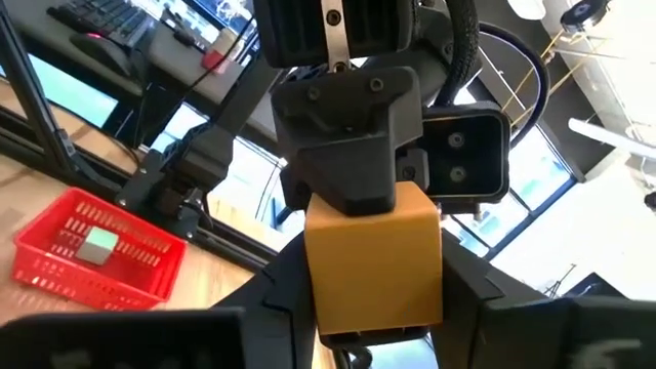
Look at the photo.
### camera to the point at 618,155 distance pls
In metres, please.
4.08 metres

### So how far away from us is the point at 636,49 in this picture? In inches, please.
123 inches

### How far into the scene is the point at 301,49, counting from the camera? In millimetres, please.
154 millimetres

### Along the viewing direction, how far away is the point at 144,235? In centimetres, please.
44 centimetres

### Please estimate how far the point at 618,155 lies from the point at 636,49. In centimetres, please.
148 centimetres

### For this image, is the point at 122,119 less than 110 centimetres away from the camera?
Yes

